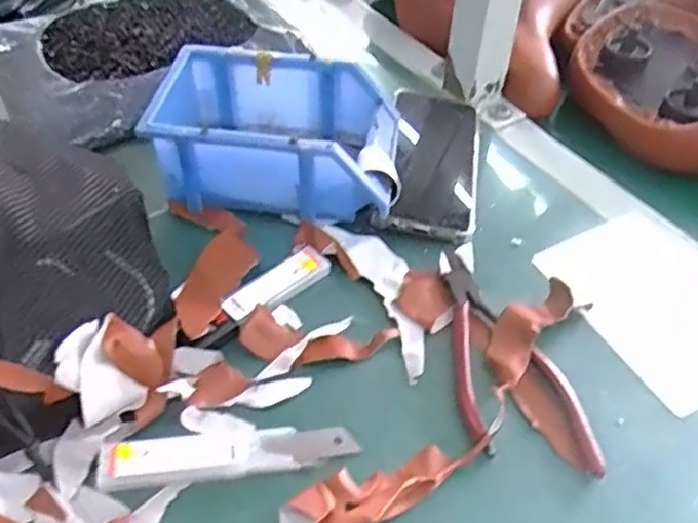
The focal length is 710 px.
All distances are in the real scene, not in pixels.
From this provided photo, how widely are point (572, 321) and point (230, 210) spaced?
0.265 metres

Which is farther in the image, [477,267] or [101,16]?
[101,16]

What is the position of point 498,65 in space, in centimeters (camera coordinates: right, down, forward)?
(13.4, -17.7, 63.6)

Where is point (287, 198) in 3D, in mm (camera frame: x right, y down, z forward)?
(-46, -48, 537)

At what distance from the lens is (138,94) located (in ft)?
2.019

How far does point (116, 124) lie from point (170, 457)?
34.1 centimetres

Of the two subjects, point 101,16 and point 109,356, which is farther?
point 101,16

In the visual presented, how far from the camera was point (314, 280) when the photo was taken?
1.622 feet

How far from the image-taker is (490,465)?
0.404 meters

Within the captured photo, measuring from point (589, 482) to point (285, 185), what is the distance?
286mm

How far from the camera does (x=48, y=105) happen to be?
59.2 centimetres

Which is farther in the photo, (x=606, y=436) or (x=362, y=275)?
(x=362, y=275)

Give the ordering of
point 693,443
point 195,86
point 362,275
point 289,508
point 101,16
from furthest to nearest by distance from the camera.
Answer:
1. point 101,16
2. point 195,86
3. point 362,275
4. point 693,443
5. point 289,508

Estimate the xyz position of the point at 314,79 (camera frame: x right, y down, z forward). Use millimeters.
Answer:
(-28, -150, 581)

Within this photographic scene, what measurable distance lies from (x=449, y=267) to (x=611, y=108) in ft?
0.766

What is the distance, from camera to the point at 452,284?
0.490m

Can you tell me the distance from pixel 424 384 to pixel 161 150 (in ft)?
0.833

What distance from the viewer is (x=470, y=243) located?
52.4 centimetres

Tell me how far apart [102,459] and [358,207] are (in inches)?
9.83

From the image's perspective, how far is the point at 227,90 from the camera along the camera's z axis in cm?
60.6

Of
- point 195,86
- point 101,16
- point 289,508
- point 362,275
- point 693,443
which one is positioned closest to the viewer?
point 289,508

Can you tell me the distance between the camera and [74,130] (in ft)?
1.973

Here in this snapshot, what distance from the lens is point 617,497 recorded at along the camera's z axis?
39.8cm
